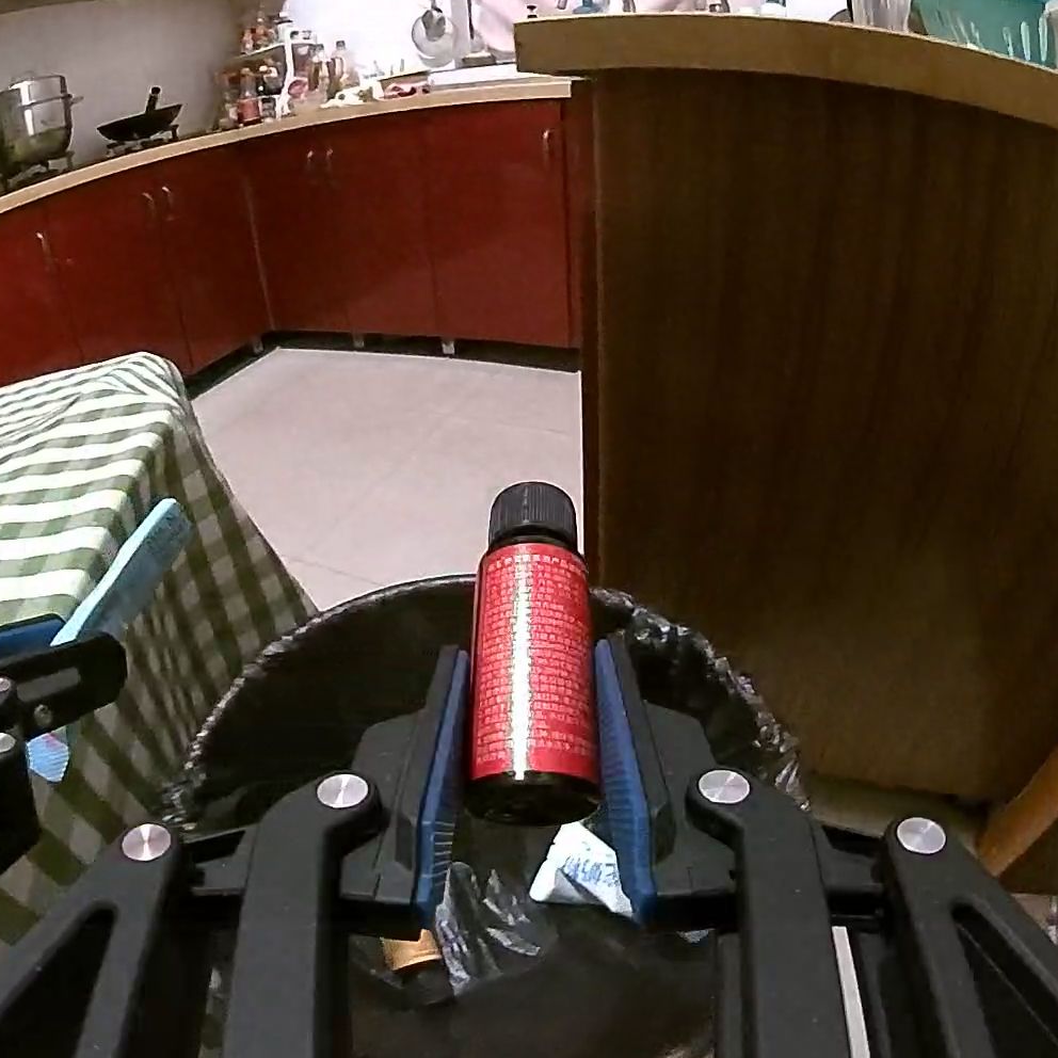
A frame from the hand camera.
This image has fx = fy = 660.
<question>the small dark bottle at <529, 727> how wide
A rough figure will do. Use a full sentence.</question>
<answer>The small dark bottle at <529, 727> has a width of 2 cm.</answer>
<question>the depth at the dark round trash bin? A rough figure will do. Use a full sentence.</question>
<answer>The dark round trash bin appears at a camera distance of 16 cm.</answer>
